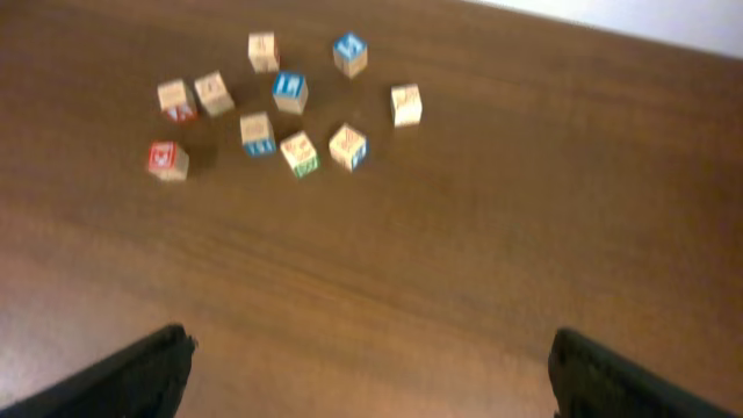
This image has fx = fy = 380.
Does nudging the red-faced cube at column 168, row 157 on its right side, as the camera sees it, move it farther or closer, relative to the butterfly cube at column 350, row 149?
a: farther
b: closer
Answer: a
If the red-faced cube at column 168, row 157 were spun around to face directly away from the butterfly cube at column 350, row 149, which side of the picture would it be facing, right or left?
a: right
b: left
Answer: b
